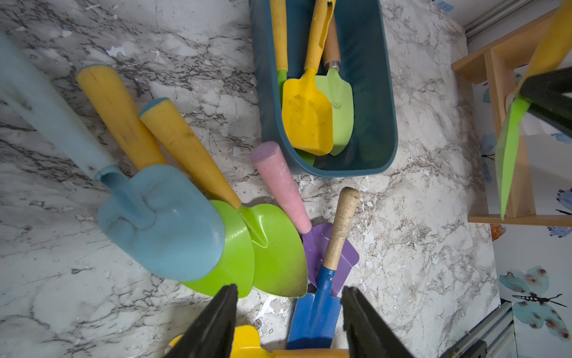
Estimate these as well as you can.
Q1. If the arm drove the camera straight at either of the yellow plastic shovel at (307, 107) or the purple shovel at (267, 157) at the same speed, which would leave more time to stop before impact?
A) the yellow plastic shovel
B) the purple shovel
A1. A)

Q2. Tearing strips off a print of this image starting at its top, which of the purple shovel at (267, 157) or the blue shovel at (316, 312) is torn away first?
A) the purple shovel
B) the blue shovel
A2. A)

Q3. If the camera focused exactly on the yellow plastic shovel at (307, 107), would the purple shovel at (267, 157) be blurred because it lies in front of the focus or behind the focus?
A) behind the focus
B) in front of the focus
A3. B)

